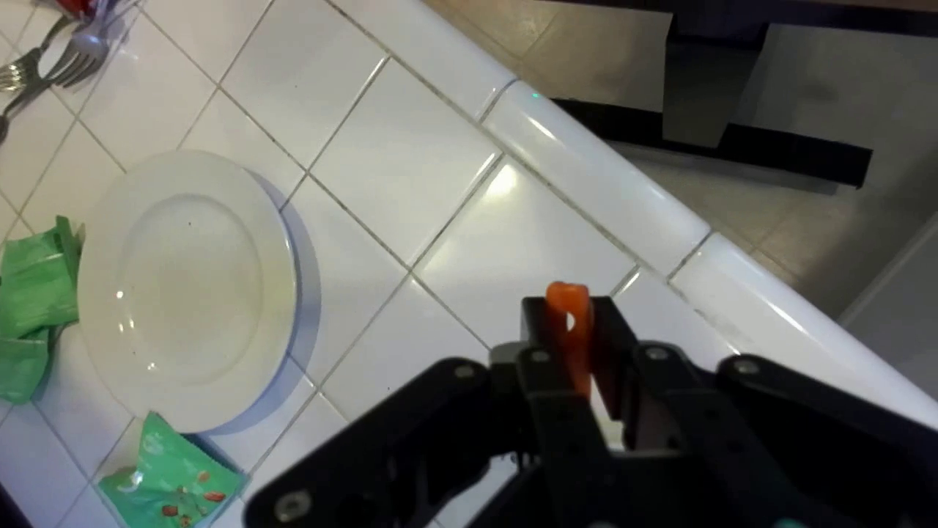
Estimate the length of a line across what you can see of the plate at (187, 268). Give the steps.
Physical size ~ 21.0 cm
Edges: (187, 151), (187, 432)
Size in pixels = 432 - 151 = 281 px
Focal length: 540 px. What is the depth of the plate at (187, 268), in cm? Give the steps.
Depth = focal length * physical size / size in pixels = 540 * 21.0 / 281 = 40.4 cm
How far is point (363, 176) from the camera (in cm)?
38.6
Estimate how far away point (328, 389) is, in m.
0.388
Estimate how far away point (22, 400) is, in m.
0.452
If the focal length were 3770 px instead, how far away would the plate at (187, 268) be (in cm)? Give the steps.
Depth = focal length * physical size / size in pixels = 3770 * 21.0 / 281 = 281.7 cm
